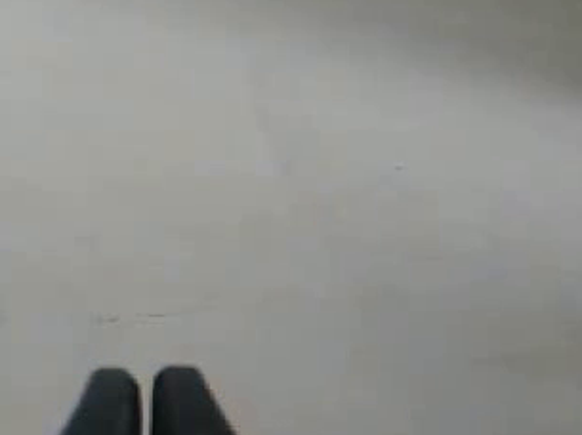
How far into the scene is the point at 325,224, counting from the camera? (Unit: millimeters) 415
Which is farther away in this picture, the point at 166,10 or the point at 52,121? point at 166,10
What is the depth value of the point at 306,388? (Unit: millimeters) 342
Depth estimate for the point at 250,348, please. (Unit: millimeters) 349
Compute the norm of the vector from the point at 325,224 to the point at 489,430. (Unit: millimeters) 110
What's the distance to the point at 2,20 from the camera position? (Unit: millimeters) 465
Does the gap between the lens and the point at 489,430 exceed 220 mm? yes
